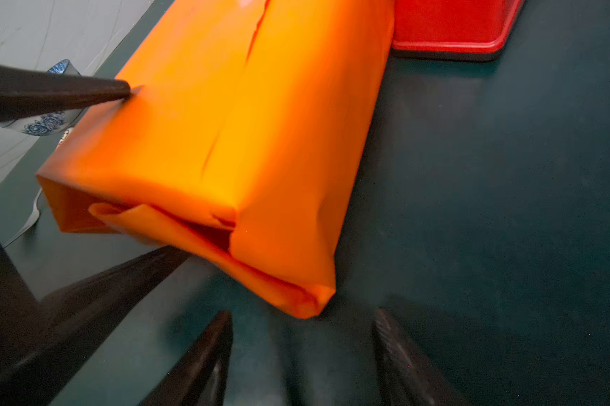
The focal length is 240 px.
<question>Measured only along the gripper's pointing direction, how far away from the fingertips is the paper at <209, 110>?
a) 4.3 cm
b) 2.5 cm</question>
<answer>b</answer>
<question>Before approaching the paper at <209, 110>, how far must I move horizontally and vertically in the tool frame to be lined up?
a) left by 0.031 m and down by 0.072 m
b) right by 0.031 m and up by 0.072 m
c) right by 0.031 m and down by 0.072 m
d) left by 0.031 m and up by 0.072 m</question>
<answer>d</answer>
